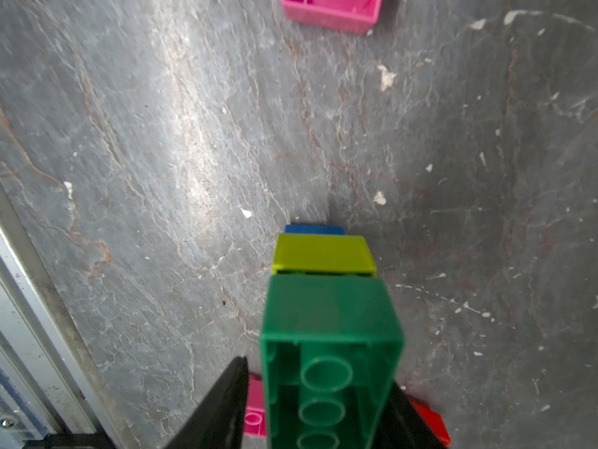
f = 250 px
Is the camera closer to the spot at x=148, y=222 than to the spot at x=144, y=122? No.
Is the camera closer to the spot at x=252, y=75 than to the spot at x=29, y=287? Yes.
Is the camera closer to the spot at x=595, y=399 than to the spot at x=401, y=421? No.
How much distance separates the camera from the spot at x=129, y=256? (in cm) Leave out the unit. 15.4
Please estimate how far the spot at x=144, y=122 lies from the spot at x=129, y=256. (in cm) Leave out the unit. 7.6
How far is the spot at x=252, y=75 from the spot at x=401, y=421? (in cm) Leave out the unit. 12.6
